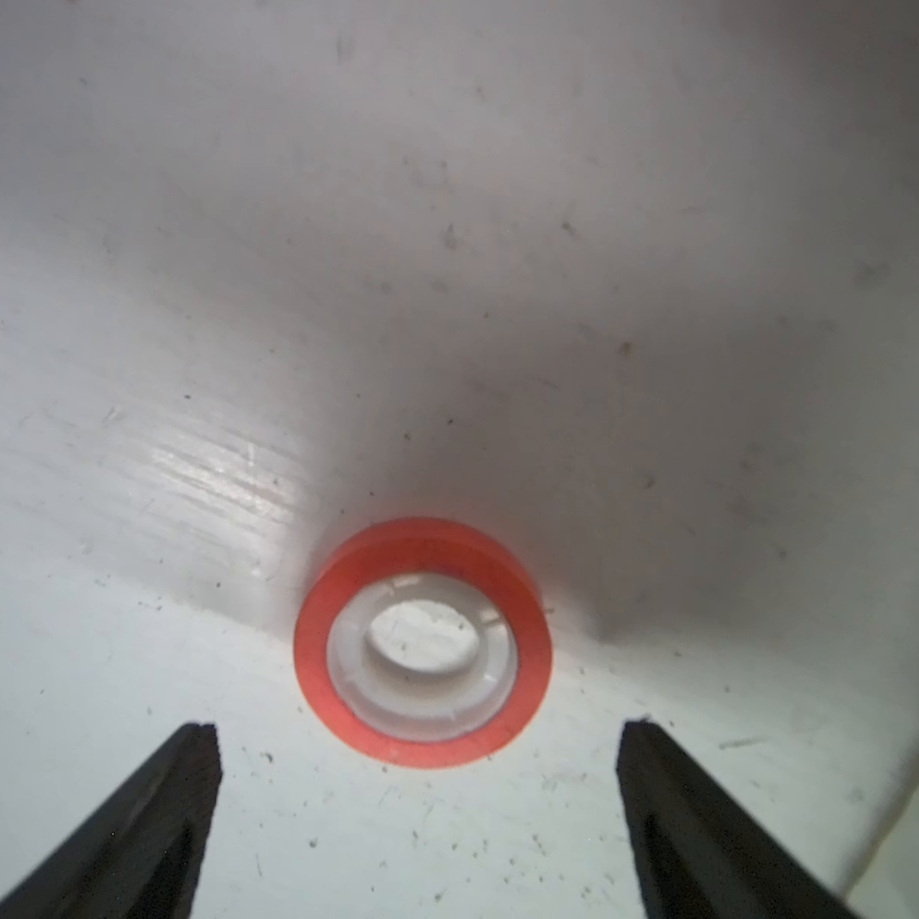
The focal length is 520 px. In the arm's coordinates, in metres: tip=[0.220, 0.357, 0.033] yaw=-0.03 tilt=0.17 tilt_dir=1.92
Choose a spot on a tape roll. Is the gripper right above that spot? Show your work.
Tape roll: at (425, 545)
Spot straight below the gripper: (419, 667)
Gap right in the picture ≈ 0.001 m
Gap up in the picture ≈ 0.031 m
Picture right, in the arm's axes = (cos(yaw), sin(yaw)) = (cos(-0.03), sin(-0.03)) = (1.000, -0.030)
Picture up, in the arm's axes = (-sin(yaw), cos(yaw)) = (0.030, 1.000)
Move = gap right · picture right + gap up · picture up = 0.001 · (1.000, -0.030) + 0.031 · (0.030, 1.000) = (0.002, 0.031) m
Target = tip + move = (0.220, 0.357) + (0.002, 0.031) = (0.222, 0.388) m
Distance to move = √(0.002² + 0.031²) = 0.031 m
Lined up (within 0.02 m)? 0.031 ≥ 0.02, so no
